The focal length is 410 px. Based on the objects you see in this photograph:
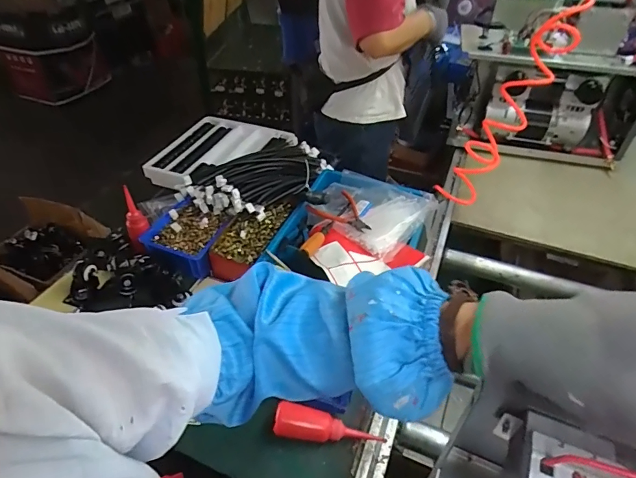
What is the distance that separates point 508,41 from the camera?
1.116 metres

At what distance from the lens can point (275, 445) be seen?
0.621 metres

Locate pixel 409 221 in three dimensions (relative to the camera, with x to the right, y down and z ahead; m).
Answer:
(0.194, -0.036, 0.862)

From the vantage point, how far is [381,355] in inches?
9.88

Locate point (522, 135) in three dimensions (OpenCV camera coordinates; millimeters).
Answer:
(627, -317, 1251)

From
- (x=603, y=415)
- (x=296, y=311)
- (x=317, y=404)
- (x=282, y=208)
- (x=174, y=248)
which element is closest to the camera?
(x=603, y=415)

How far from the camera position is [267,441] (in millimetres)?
627

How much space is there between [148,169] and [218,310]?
836 millimetres

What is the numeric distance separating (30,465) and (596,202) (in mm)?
1418

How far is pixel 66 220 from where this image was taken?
5.619 feet

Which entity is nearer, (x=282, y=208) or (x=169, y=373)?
(x=169, y=373)

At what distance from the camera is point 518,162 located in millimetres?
1271

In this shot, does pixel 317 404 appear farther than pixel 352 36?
No

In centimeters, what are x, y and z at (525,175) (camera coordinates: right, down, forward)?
(65.0, -20.0, 127.7)

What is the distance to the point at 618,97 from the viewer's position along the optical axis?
3.924 ft

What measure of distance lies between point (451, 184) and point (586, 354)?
1037 millimetres

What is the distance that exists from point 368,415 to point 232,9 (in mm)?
2017

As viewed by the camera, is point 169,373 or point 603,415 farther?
point 169,373

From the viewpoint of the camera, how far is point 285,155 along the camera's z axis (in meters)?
1.048

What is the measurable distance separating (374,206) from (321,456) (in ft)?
1.720

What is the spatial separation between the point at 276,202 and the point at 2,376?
0.783m

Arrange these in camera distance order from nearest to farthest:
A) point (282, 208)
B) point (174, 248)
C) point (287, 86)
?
1. point (174, 248)
2. point (282, 208)
3. point (287, 86)

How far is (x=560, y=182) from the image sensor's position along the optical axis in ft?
4.119
